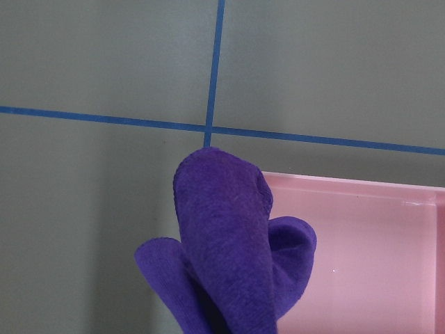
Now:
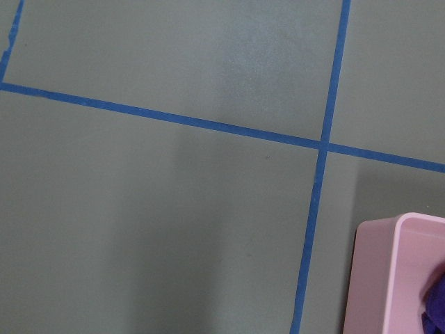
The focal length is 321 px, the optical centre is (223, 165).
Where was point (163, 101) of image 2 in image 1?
[76, 104]
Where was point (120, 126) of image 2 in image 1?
[43, 127]
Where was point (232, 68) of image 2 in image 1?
[131, 73]
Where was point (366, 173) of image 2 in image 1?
[241, 147]
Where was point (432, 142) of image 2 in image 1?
[290, 118]
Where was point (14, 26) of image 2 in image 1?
out of view
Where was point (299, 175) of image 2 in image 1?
[190, 153]
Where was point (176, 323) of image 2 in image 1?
[101, 277]
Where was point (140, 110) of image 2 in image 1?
[58, 114]
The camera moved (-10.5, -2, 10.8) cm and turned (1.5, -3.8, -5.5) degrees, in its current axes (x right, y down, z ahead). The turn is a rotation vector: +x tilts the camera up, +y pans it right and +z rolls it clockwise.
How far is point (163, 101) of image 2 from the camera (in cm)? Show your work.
Match in image 1: (76, 104)
Lens distortion: small
Without the rotation = (76, 104) rotated by (-1.5, 3.8, 5.5) degrees = (108, 102)
Disparity in x = 108 - 163 = -55 px
Pixels from centre = 108 - 223 = -115 px
Depth = (focal length × move right - pixels from centre × move ahead) / disparity = (321 × (-10.5) - (-115) × 10.8) / (-55) = (-3370.5 - (-1242)) / (-55) = -2128.5 / (-55) = 38.7 cm
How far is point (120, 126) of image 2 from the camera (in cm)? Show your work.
Match in image 1: (43, 127)
Lens distortion: small
Without the rotation = (43, 127) rotated by (-1.5, 3.8, 5.5) degrees = (74, 121)
Disparity in x = 74 - 120 = -46 px
Pixels from centre = 74 - 223 = -149 px
Depth = (focal length × move right - pixels from centre × move ahead) / disparity = (321 × (-10.5) - (-149) × 10.8) / (-46) = (-3370.5 - (-1609.2)) / (-46) = -1761.3 / (-46) = 38.3 cm
